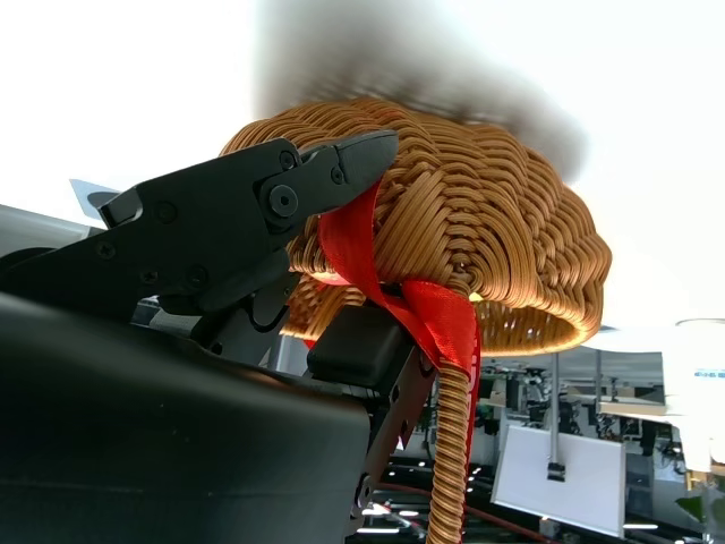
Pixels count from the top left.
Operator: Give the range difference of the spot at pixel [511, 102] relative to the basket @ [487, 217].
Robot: ~28 millimeters
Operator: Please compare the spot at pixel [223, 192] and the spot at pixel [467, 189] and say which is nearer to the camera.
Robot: The spot at pixel [223, 192]
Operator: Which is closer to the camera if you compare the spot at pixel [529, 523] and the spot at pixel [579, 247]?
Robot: The spot at pixel [579, 247]
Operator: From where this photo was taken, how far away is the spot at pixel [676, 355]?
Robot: ~444 millimeters
